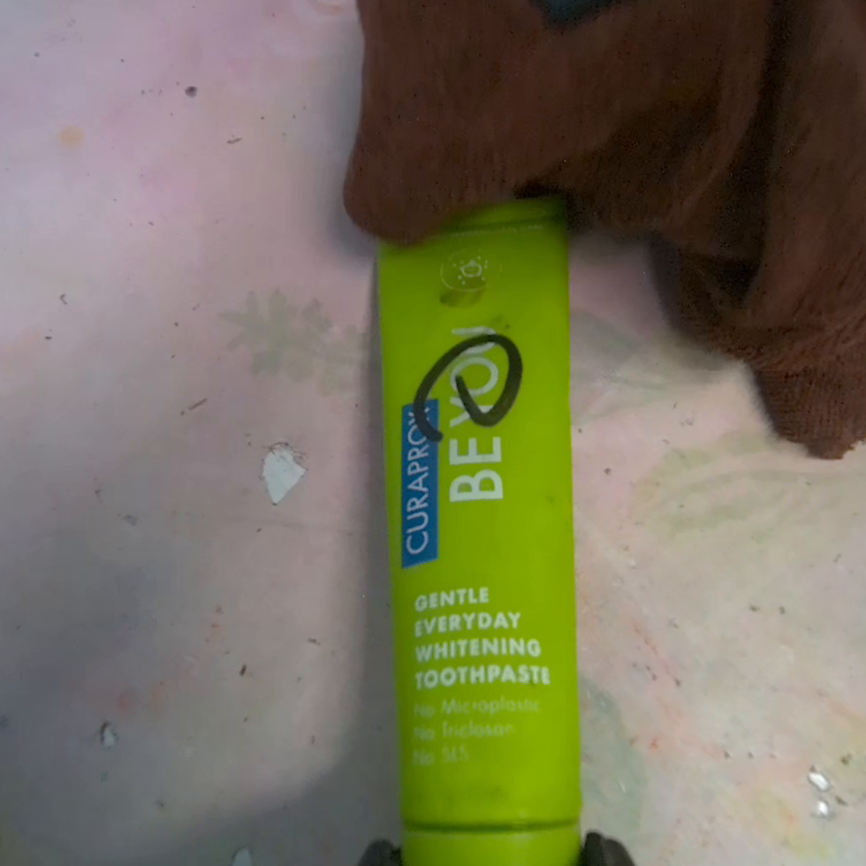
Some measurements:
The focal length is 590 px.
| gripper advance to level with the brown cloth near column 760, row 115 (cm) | 3.9 |
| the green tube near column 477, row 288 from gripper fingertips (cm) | 8.7 |
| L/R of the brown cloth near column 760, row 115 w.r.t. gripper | right |
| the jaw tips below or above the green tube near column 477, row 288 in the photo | below |
